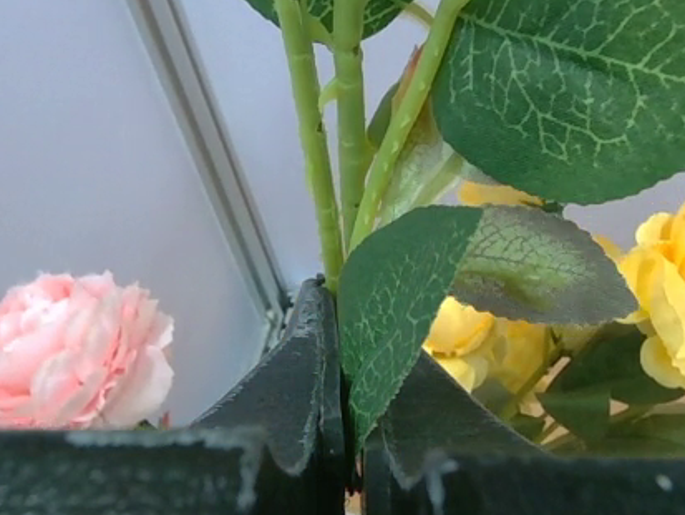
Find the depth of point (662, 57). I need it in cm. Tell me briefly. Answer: 8.1 centimeters, roughly.
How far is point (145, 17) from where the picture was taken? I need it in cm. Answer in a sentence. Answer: I'd estimate 56.8 centimeters.
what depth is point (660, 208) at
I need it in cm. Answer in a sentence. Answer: Its depth is about 63.8 centimeters.
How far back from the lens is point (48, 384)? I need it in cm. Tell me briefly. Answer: Approximately 24.5 centimeters.
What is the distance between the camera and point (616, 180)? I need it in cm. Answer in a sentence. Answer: I'd say 8.9 centimeters.
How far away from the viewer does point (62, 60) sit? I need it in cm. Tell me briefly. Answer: 48.1 centimeters.
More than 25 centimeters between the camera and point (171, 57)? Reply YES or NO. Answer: YES
